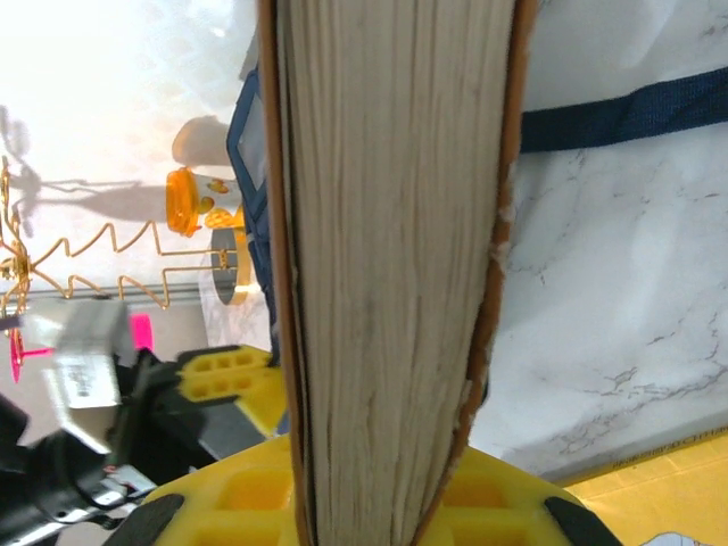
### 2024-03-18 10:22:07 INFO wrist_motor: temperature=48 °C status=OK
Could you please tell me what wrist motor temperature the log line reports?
48 °C

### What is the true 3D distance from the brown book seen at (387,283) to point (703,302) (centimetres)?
20.5cm

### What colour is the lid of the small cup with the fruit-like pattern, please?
Orange

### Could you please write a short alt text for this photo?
A thick book with a worn brown cover is held by a yellow gripper above a marble-patterned surface.

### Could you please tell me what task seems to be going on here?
The gripper seems to be picking up or moving a thick book.

